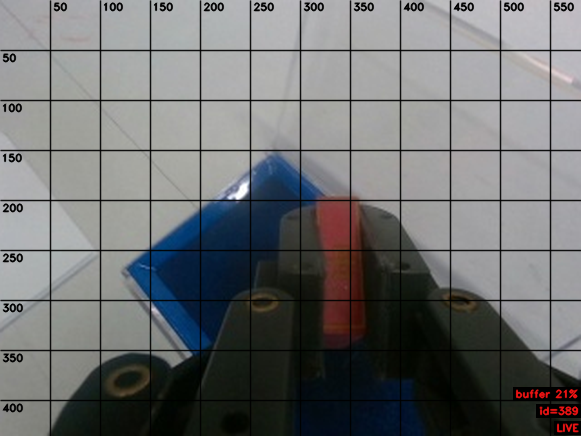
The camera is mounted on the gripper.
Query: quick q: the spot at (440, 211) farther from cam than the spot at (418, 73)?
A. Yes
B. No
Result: B
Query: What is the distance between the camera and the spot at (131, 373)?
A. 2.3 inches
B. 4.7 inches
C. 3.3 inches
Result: A
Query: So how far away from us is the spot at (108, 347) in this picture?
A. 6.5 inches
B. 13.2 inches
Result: A
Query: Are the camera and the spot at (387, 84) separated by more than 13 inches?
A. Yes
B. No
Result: B
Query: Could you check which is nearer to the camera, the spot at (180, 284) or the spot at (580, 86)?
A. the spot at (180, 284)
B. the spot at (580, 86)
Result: A
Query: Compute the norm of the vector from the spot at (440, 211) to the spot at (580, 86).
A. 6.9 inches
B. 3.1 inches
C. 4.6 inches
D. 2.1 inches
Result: C
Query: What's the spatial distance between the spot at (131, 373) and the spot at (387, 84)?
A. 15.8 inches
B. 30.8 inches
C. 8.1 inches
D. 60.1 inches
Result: C
